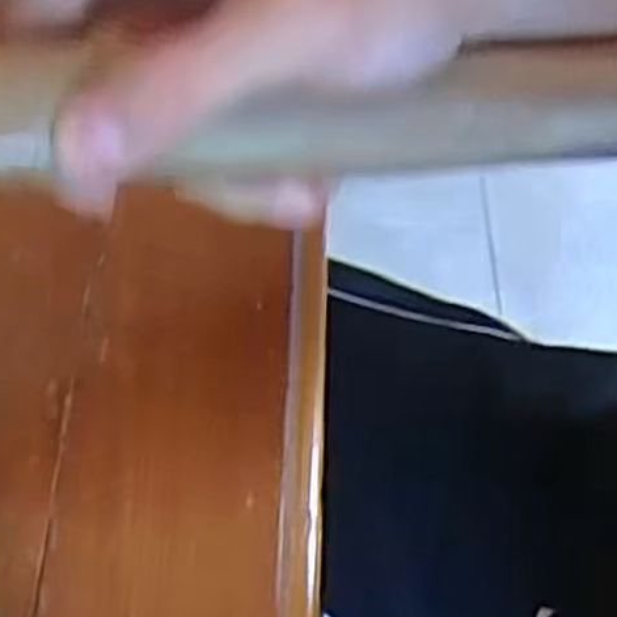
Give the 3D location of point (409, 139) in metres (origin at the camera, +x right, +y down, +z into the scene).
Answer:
(0.024, -0.041, 0.254)

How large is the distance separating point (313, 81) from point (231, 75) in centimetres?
2.1

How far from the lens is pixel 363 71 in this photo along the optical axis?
0.232 meters

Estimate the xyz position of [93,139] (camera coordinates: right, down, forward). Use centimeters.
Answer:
(-4.7, -3.7, 21.4)

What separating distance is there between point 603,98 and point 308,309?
0.093 metres

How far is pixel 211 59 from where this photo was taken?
0.689ft

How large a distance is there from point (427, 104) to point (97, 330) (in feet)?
0.405

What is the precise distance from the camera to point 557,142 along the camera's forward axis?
0.273 metres

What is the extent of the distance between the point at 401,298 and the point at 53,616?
317 mm

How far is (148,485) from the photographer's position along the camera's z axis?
0.284m

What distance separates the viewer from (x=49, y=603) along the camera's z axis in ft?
0.854

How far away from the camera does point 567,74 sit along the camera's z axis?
0.274 m

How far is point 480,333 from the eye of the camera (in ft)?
1.774

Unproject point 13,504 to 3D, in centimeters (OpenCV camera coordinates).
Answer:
(-8.4, 5.6, 27.6)

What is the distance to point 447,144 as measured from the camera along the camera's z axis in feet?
0.856

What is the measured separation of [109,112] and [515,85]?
108 mm

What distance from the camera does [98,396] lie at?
0.297 meters
